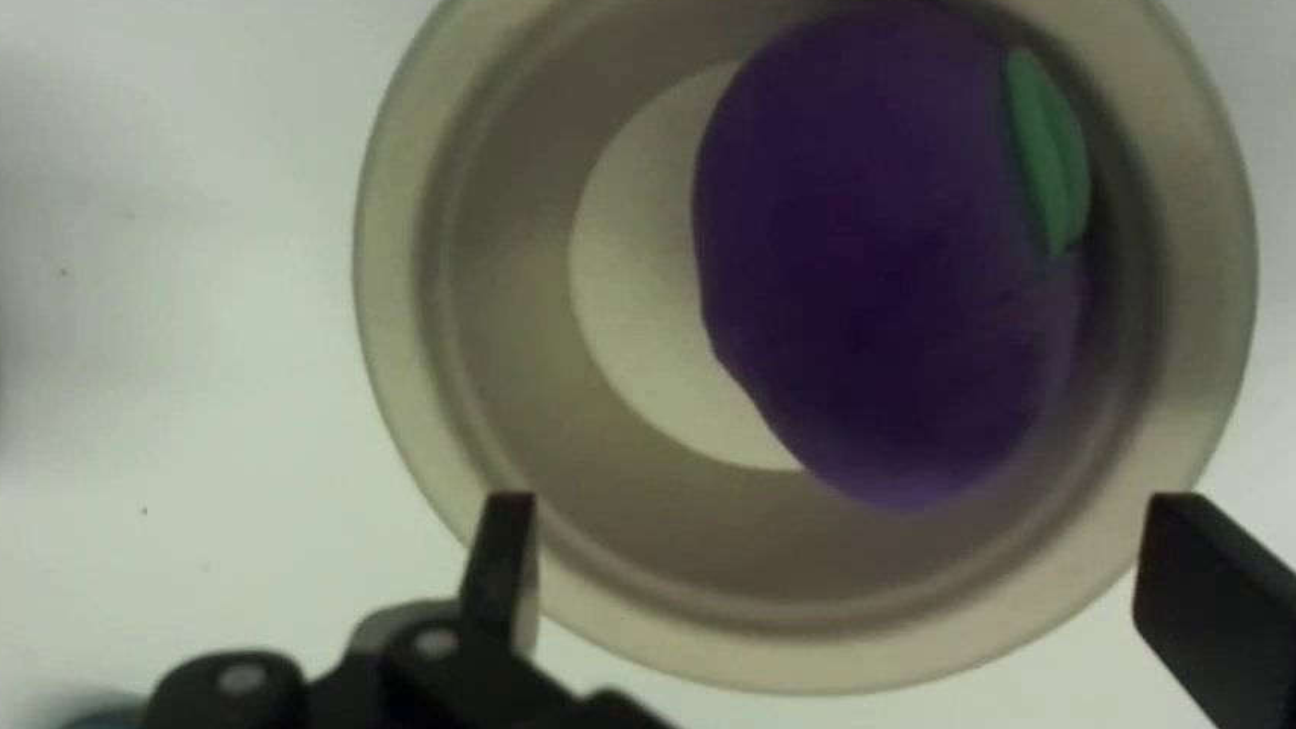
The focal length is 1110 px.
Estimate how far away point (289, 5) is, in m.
0.24
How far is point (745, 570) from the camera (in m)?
0.23
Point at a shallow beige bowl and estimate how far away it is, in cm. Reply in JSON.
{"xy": [761, 585], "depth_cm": 23.3}
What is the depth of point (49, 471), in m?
0.30
